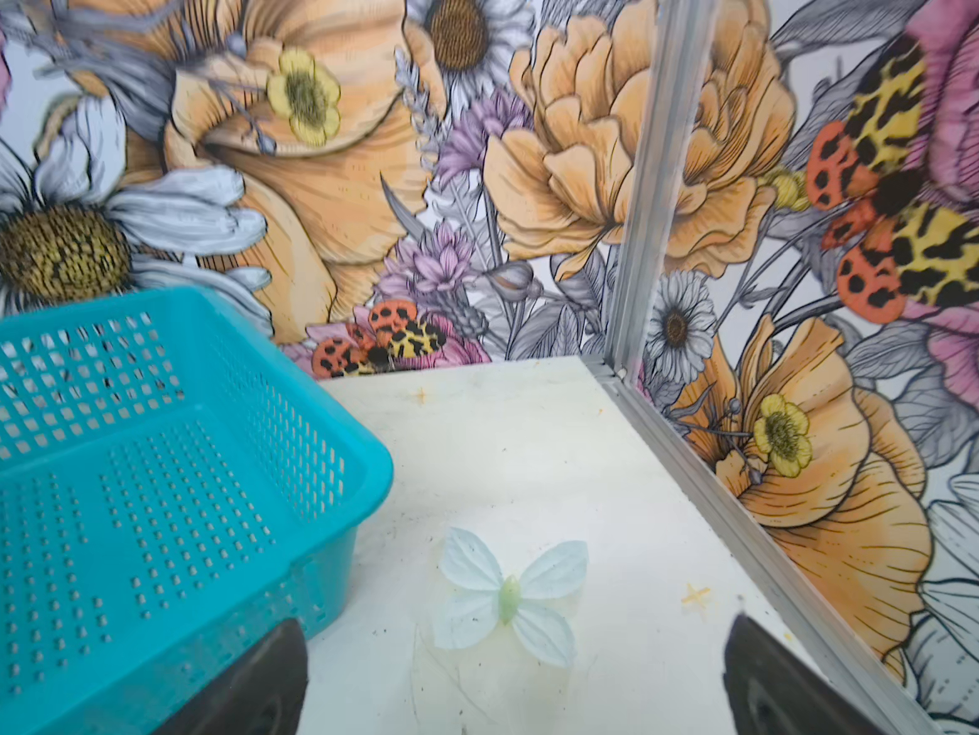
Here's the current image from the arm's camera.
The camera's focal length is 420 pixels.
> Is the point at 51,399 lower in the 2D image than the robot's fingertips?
Nope
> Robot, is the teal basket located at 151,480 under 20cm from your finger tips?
Nope
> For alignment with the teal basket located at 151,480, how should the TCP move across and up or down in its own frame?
29.5cm left, then 12.1cm down
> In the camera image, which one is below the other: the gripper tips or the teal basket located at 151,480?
The gripper tips
